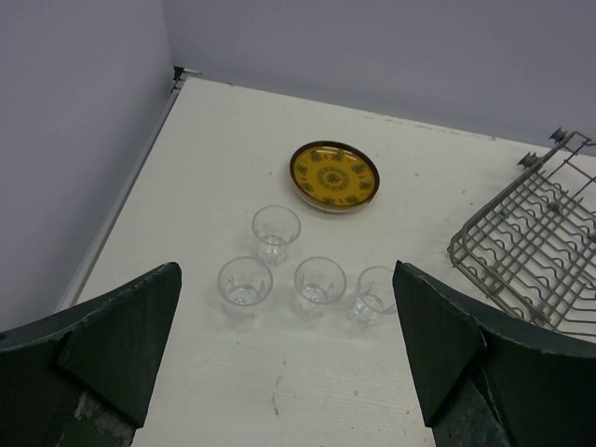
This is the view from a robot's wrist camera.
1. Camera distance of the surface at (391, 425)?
41.8 centimeters.
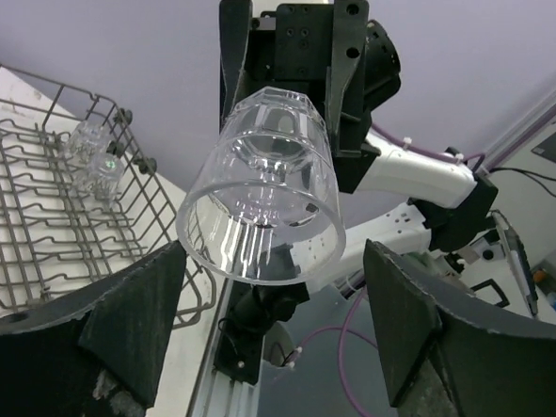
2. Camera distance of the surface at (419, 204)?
50.5 centimeters.
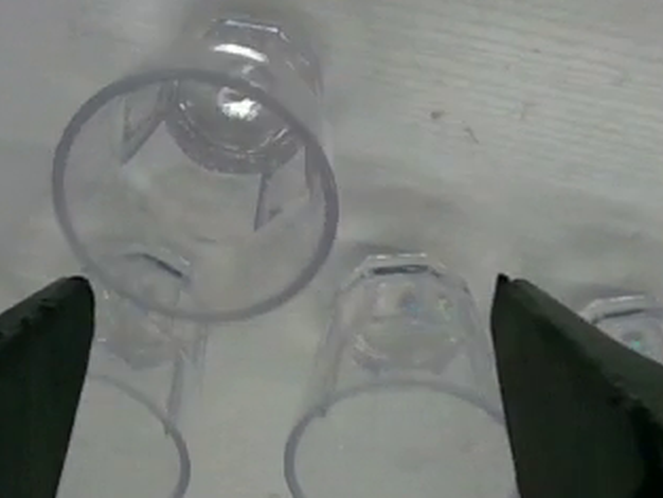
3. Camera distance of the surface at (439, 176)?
25.3 centimeters.
